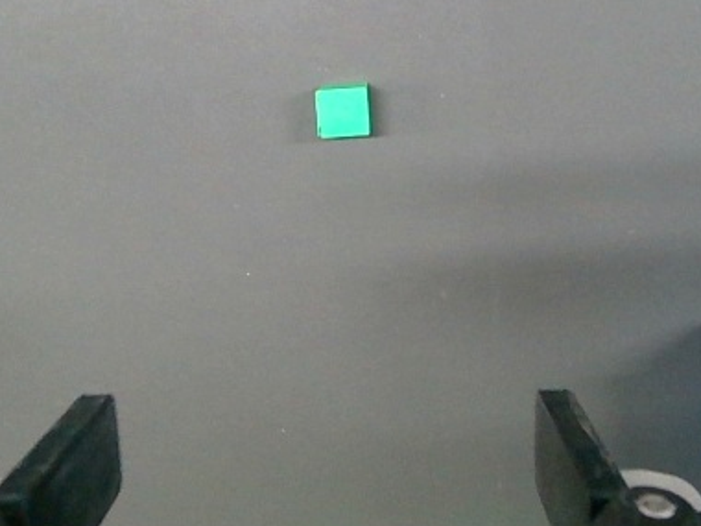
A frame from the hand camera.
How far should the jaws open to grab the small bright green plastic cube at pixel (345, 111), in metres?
0.045
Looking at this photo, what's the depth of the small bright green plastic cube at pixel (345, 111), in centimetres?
54.3
